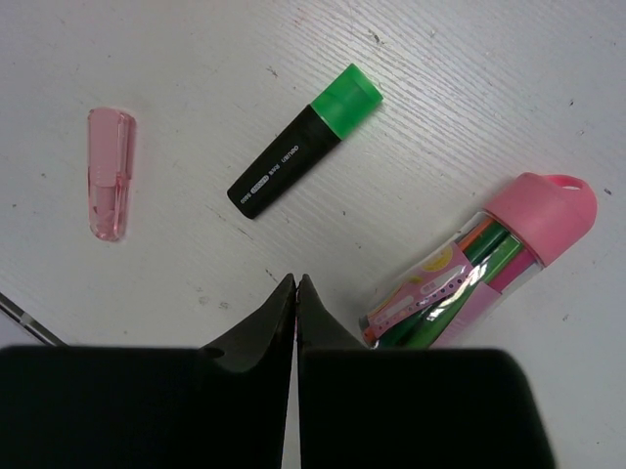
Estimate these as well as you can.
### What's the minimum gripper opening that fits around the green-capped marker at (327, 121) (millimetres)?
I'd say 25 mm.

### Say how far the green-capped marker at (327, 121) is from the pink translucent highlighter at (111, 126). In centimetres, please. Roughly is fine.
Roughly 14 cm in a straight line.

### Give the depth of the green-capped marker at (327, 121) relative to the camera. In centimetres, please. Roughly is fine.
Somewhere near 21 cm.

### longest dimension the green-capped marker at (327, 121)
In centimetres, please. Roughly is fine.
Somewhere around 10 cm.

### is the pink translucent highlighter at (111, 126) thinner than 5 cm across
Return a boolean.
True

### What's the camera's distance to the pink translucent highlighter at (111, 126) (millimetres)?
I'd say 237 mm.

